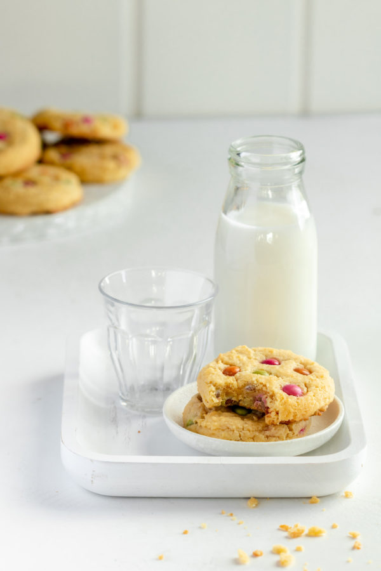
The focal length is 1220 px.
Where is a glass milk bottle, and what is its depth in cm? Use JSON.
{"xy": [266, 250], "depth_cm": 87.4}
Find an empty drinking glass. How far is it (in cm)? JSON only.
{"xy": [156, 331], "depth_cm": 85.6}
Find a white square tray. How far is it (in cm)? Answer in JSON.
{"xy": [178, 466], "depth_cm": 75.0}
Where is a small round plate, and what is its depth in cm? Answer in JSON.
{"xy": [250, 449], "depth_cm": 76.5}
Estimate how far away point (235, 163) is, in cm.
86.9
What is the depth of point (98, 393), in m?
0.883
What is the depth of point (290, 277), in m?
0.881
